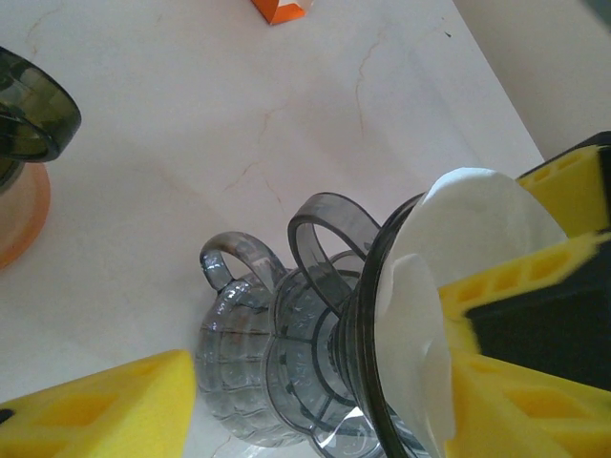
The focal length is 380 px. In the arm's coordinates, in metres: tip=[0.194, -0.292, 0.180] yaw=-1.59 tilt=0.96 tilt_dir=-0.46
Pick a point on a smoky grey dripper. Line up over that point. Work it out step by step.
Smoky grey dripper: pixel (361, 329)
Spot straight below the gripper: (173, 376)
Error right in the image ~ 0.015 m
Error up in the image ~ 0.010 m
Image right, in the arm's axes = (cos(yaw), sin(yaw)) = (cos(-1.59), sin(-1.59)) = (-0.019, -1.000)
Image up, in the arm's axes = (-sin(yaw), cos(yaw)) = (1.000, -0.019)
Move = error right * image right + error up * image up = 0.015 * (-0.019, -1.000) + 0.010 * (1.000, -0.019) = (0.010, -0.015) m
Goal = tip + move = (0.194, -0.292) + (0.010, -0.015) = (0.204, -0.307) m
Length of the move = sqrt(0.010**2 + (-0.015)**2) = 0.018 m
Lined up to begin with (within 0.02 m)? 0.018 < 0.02, so yes
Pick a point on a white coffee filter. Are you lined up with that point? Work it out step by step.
White coffee filter: pixel (477, 239)
Spot straight below the gripper: (173, 376)
Error right in the image ~ 0.053 m
Error up in the image ~ 0.039 m
Image right, in the arm's axes = (cos(yaw), sin(yaw)) = (cos(-1.59), sin(-1.59)) = (-0.019, -1.000)
Image up, in the arm's axes = (-sin(yaw), cos(yaw)) = (1.000, -0.019)
Move = error right * image right + error up * image up = 0.053 * (-0.019, -1.000) + 0.039 * (1.000, -0.019) = (0.038, -0.054) m
Goal = tip + move = (0.194, -0.292) + (0.038, -0.054) = (0.232, -0.346) m
Length of the move = sqrt(0.038**2 + (-0.054)**2) = 0.066 m
Lined up (within 0.02 m)? 0.066 >= 0.02, so no
